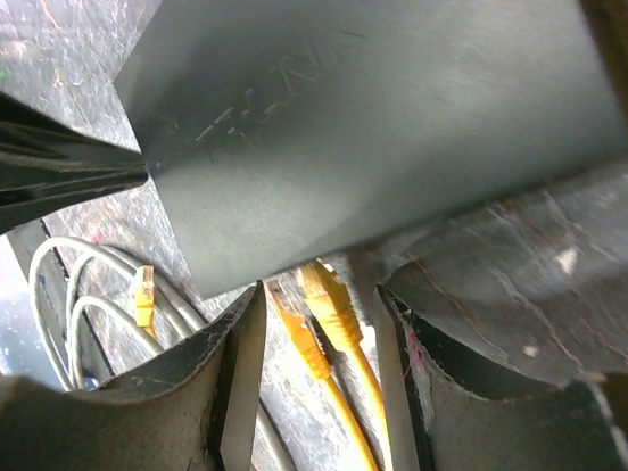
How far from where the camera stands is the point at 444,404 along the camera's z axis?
0.066 m

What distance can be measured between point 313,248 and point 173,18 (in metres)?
0.090

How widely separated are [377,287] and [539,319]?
0.049 meters

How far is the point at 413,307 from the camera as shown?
145mm

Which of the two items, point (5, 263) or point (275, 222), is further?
point (5, 263)

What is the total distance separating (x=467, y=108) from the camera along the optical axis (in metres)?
0.090

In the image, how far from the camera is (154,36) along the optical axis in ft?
0.519

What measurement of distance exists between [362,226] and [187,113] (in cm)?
8.1

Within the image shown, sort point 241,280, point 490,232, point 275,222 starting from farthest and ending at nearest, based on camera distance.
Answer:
point 241,280 > point 275,222 > point 490,232

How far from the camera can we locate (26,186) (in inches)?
6.29

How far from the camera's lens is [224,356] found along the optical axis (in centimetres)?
9.3

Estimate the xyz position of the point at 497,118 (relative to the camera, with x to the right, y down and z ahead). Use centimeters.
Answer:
(3.6, -2.3, 8.7)

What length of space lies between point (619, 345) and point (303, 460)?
0.524 ft

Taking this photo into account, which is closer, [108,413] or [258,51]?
[108,413]

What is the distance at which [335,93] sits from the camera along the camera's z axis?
0.368ft

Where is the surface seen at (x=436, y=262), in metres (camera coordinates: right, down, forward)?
(0.037, 0.008, 0.134)

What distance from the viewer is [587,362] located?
0.111 m

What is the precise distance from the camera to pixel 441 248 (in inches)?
5.19

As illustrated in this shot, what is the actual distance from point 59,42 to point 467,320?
0.930 feet

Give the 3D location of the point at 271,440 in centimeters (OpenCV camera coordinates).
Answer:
(-2.1, 10.3, 22.2)

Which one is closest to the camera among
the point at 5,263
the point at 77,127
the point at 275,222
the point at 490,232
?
the point at 490,232

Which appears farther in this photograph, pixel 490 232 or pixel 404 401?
pixel 490 232

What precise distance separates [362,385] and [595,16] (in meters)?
0.138
